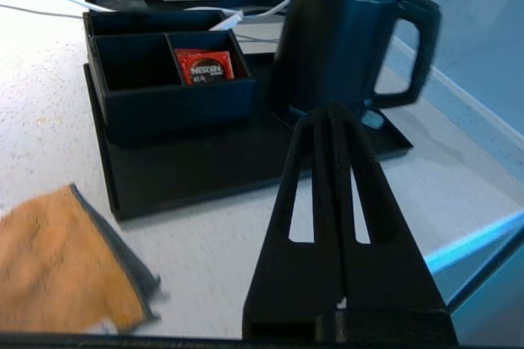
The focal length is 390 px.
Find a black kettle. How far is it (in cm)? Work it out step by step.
Pixel: (339, 36)
Endpoints: (280, 35), (428, 72)
Size in pixels = √((428 − 280)² + (72 − 35)²) = 153 px
Physical size ≈ 17.5 cm
Depth = focal length × physical size ÷ size in pixels = 390 × 17.5 ÷ 153 = 44.6 cm
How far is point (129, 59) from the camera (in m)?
0.45
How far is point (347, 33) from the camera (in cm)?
41.5
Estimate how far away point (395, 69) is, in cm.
65.0
